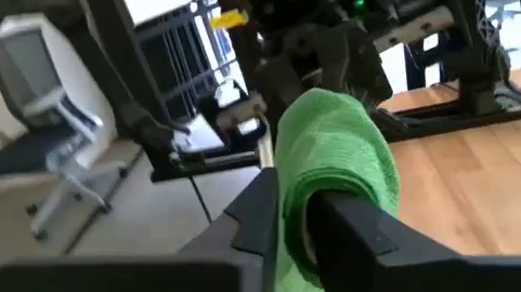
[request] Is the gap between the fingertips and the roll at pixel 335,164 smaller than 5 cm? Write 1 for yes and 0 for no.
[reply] 1
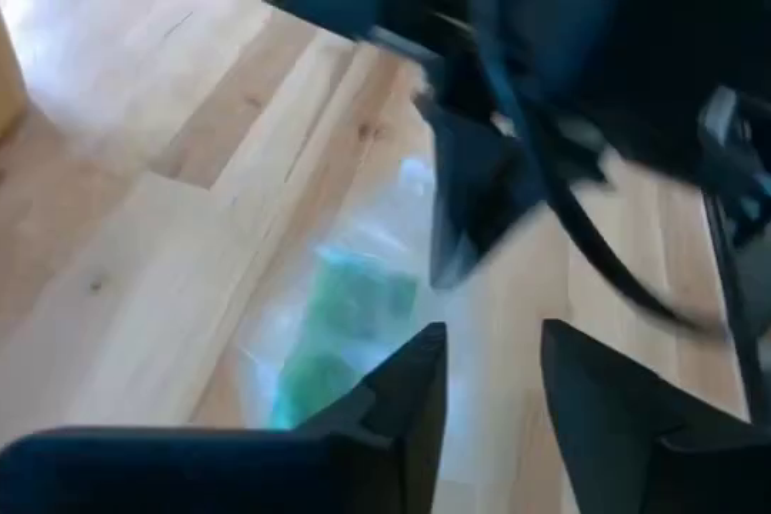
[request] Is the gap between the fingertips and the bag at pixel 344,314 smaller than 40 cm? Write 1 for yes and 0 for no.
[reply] 1
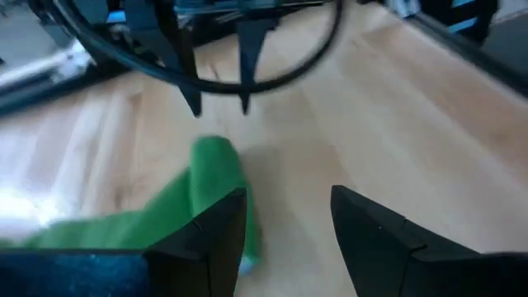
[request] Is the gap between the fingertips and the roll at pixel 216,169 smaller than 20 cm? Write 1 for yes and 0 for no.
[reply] 1
